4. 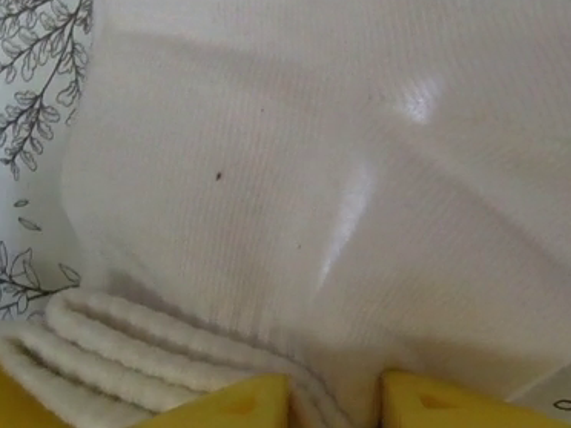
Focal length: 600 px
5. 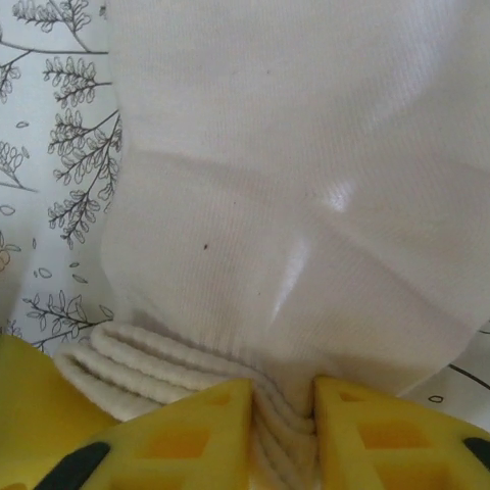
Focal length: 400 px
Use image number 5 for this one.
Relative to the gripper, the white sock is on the right.
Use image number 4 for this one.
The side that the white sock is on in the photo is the right.
